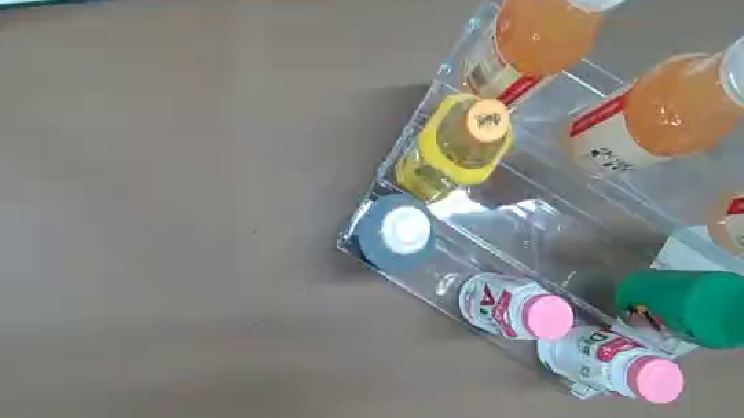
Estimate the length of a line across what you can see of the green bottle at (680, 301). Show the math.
True size ≈ 5.9 cm
Opposite edges: (680, 271), (680, 337)
Size in pixels = 337 − 271 = 66 px
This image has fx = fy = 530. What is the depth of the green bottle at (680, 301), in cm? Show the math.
Distance from the camera = focal length × true size ÷ size in pixels = 530 × 5.9 ÷ 66 = 47.4 cm
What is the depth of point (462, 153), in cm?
37.3
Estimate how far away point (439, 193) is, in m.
0.495
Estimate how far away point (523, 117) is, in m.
0.460
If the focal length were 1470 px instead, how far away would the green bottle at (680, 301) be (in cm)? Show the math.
Distance from the camera = focal length × true size ÷ size in pixels = 1470 × 5.9 ÷ 66 = 131.4 cm
